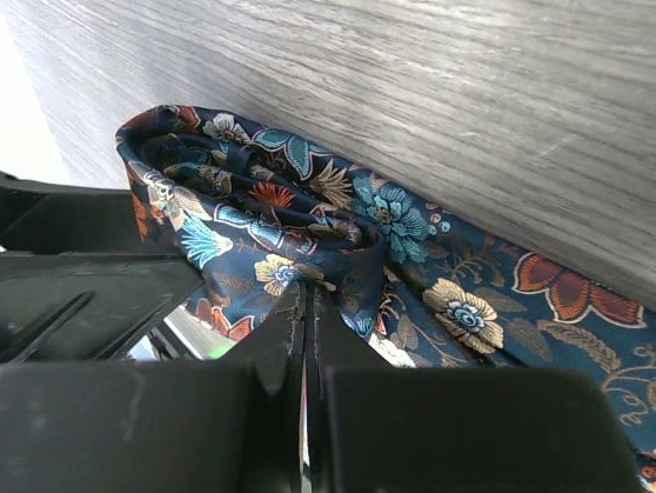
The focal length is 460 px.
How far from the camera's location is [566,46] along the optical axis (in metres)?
0.084

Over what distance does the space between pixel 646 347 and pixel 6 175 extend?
0.239 metres

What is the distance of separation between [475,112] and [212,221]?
81 mm

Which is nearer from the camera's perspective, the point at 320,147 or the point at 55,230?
the point at 320,147

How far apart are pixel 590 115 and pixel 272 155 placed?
0.101m

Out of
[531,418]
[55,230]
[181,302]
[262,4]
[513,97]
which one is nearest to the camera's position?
[531,418]

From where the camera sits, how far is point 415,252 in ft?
0.443

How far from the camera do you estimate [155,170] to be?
15.2cm

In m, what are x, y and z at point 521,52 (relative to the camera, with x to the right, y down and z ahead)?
(0.038, -0.038, 0.090)

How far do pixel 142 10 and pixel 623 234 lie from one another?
196 millimetres

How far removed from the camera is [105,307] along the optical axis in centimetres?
15.1

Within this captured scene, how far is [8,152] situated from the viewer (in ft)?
1.603

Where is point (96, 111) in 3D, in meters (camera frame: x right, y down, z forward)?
(-0.155, -0.091, 0.301)

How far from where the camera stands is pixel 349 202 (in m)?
0.146

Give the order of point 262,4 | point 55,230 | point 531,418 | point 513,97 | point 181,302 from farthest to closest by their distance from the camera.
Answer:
point 55,230 → point 181,302 → point 262,4 → point 513,97 → point 531,418

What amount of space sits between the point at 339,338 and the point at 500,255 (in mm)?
47

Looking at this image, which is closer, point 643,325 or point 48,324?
point 643,325

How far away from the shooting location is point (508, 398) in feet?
0.111

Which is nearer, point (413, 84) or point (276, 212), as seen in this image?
point (413, 84)

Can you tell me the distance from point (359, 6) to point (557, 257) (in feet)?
0.250

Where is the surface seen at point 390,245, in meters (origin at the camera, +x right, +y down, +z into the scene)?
(0.019, 0.000, 0.141)

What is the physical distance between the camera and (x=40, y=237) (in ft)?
0.662

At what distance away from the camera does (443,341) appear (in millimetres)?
138
